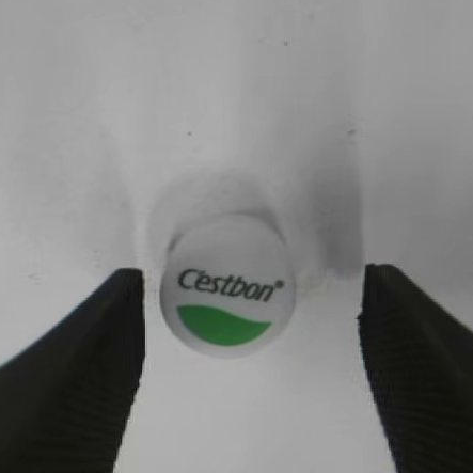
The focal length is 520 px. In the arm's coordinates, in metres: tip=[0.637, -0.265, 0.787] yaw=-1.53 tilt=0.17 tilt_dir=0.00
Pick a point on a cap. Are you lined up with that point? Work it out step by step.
Cap: pixel (224, 297)
Going straight down, the gripper lands at: (256, 306)
Gap right in the image ~ -0.007 m
Gap up in the image ~ 0.007 m
Image right, in the arm's axes = (cos(yaw), sin(yaw)) = (cos(-1.53), sin(-1.53)) = (0.041, -0.999)
Image up, in the arm's axes = (-sin(yaw), cos(yaw)) = (0.999, 0.041)
Move = gap right * image right + gap up * image up = -0.007 * (0.041, -0.999) + 0.007 * (0.999, 0.041) = (0.007, 0.007) m
New position = tip + move = (0.637, -0.265) + (0.007, 0.007) = (0.644, -0.258) m
Distance to move = sqrt(0.007**2 + 0.007**2) = 0.010 m
Lined up (within 0.02 m)? 0.010 < 0.02, so yes
